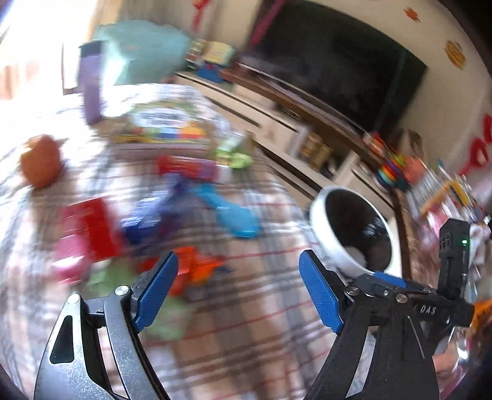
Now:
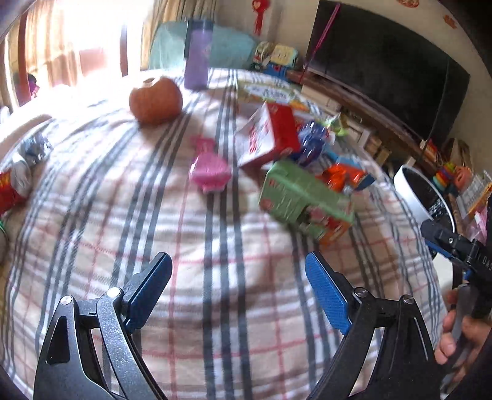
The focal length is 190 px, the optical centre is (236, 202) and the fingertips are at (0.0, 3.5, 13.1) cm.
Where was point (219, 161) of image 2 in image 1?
[78, 246]
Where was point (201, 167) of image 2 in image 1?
[59, 259]
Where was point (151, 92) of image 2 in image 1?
[30, 159]
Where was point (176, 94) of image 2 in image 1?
[53, 152]
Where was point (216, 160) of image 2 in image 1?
[75, 245]
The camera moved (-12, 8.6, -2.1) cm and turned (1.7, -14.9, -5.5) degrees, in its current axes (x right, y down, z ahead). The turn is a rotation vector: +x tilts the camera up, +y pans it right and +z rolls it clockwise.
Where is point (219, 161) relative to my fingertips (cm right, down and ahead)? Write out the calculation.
In image 1: (78, 246)
Lens distortion: too large to triangulate
Estimated depth ≈ 20.9 cm
Right of the camera ≈ -2.0 cm
Down from the camera ≈ -4.6 cm
From the fingertips = (right, down, depth) - fingertips = (-2.0, -4.6, 20.9) - (0.0, 3.5, 13.1) = (-2.0, -8.1, 7.8) cm
Between the fingers? no
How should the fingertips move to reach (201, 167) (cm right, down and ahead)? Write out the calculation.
In image 1: (59, 259)
Lens distortion: too large to triangulate
Estimated depth ≈ 19.6 cm
Right of the camera = (x - centre x) * depth / focal length = (201 - 236) * 19.6 / 190 = -3.6 cm
Down from the camera = (y - centre y) * depth / focal length = (167 - 202) * 19.6 / 190 = -3.6 cm
From the fingertips = (right, down, depth) - fingertips = (-3.6, -3.6, 19.6) - (0.0, 3.5, 13.1) = (-3.6, -7.1, 6.5) cm
Between the fingers? no
